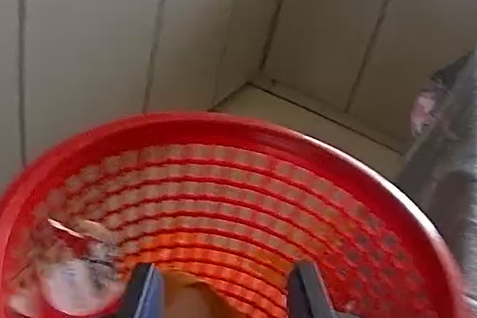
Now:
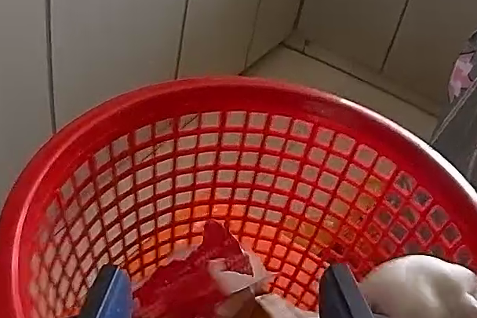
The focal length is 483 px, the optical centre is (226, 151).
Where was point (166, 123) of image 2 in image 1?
[137, 155]
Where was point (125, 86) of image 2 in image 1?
[94, 123]
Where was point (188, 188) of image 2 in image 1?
[155, 218]
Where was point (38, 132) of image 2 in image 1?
[6, 163]
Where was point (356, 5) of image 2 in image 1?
[322, 45]
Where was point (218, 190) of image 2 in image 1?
[184, 220]
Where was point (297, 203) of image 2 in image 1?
[260, 233]
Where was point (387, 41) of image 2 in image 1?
[353, 79]
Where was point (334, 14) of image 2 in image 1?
[301, 53]
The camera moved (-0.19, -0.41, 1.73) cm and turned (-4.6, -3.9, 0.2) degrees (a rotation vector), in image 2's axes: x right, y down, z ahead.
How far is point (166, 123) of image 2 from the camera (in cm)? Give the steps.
In image 1: (137, 155)
Lens distortion: small
With the camera's turn undone = (137, 155) rotated by (4.6, 3.9, -0.2) degrees = (170, 117)
Shift in y = 117 - 123 = -6 px, too small to triangulate
Depth ≈ 23.6 cm
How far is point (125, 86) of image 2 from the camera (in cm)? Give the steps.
In image 1: (94, 123)
Lens distortion: small
With the camera's turn undone = (94, 123) rotated by (4.6, 3.9, -0.2) degrees = (128, 85)
Shift in x = 128 - 125 = 3 px, too small to triangulate
Depth ≈ 96.1 cm
